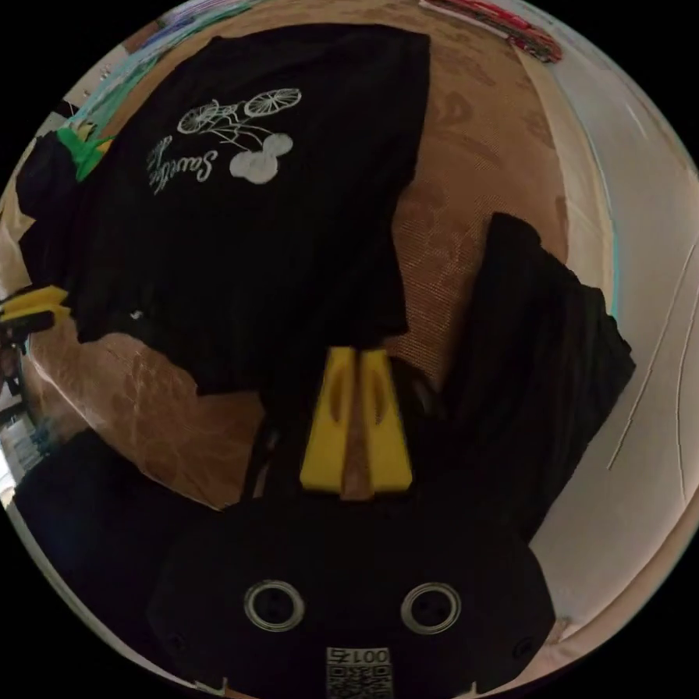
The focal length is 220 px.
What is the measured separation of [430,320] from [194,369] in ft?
0.886

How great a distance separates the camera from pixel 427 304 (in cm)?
21.3

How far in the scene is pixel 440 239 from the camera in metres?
0.201

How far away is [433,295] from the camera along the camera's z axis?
0.213 m

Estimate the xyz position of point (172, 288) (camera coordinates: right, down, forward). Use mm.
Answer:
(-220, -77, 220)

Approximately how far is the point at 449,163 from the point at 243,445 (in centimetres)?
41.5

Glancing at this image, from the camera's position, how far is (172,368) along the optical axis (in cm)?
23.1

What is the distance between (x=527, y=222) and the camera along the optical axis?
190 mm

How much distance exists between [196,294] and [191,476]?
24.8 cm

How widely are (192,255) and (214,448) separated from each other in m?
0.238

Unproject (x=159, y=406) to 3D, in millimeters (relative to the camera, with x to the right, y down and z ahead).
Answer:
(-262, 76, 234)

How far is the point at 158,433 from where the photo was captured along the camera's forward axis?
0.772 ft

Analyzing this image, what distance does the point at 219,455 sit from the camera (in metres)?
0.234

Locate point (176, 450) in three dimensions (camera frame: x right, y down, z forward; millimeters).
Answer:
(-243, 139, 236)

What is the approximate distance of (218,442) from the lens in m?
0.233

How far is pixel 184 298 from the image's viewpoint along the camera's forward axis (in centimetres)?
21.9

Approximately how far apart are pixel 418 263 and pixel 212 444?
1.047 feet

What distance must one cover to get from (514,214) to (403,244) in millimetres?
153
